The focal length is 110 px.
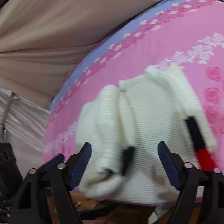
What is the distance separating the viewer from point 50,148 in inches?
25.59

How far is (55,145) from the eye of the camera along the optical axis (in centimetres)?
58.3

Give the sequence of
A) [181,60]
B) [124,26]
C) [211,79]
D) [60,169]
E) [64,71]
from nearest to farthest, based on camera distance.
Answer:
[60,169] → [211,79] → [181,60] → [124,26] → [64,71]

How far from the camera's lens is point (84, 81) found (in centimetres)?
53.4

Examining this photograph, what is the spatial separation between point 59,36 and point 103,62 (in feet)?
1.079

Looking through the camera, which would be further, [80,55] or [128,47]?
[80,55]

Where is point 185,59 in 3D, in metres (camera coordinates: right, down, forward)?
(0.168, -0.127, 0.194)

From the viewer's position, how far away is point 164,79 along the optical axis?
0.185m

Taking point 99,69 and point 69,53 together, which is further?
point 69,53

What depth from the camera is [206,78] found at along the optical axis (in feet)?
0.491

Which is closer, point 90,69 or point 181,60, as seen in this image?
point 181,60

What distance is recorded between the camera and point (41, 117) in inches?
33.88

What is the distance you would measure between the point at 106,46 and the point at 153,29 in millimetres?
283

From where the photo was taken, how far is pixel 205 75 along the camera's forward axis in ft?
0.498

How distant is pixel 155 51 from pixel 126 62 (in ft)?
0.358

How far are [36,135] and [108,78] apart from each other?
82.6cm

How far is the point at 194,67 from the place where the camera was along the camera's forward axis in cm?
17.3

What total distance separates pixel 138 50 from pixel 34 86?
88.0 centimetres

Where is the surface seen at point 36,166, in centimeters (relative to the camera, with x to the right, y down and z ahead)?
(-64.9, 44.3, 67.1)

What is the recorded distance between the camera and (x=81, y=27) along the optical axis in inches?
17.02

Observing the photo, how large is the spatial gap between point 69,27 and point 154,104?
1.882 ft

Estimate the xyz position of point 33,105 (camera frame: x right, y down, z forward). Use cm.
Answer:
(-71.6, -5.6, 80.7)

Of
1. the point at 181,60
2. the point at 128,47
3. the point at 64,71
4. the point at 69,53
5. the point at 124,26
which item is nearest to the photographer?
the point at 181,60
